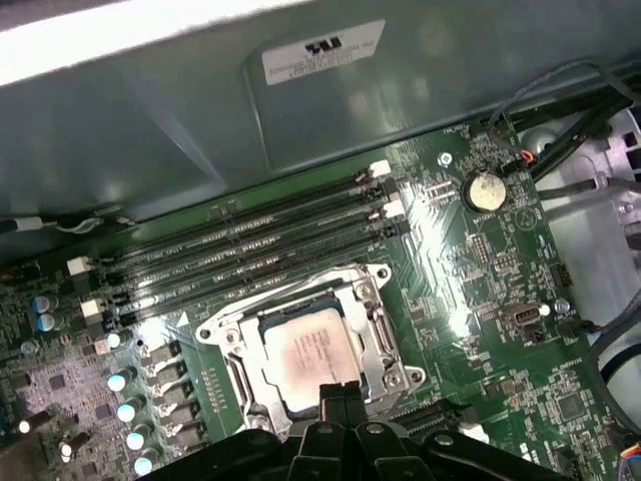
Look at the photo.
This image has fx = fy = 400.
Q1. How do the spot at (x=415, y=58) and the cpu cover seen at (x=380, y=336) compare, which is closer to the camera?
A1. spot at (x=415, y=58)

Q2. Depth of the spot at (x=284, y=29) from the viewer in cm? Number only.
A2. 8.2

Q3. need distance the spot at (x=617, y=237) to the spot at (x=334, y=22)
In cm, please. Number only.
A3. 23.0

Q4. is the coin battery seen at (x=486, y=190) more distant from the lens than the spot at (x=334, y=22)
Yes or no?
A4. Yes

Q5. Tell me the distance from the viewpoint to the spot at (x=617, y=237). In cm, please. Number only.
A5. 23.1

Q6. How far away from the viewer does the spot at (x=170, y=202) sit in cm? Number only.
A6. 19.4

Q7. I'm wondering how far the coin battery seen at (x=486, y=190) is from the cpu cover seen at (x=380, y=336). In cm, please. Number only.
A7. 9.3

